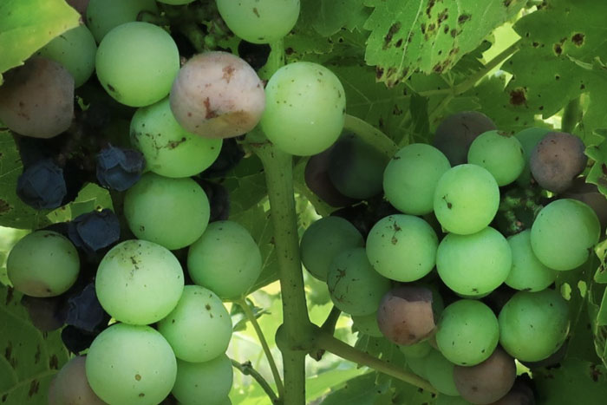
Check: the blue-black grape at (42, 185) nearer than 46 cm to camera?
yes
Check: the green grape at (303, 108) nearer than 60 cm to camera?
yes
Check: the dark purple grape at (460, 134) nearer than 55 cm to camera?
yes
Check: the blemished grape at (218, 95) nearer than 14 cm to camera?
no
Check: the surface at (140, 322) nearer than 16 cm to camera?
no
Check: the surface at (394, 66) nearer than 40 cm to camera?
yes
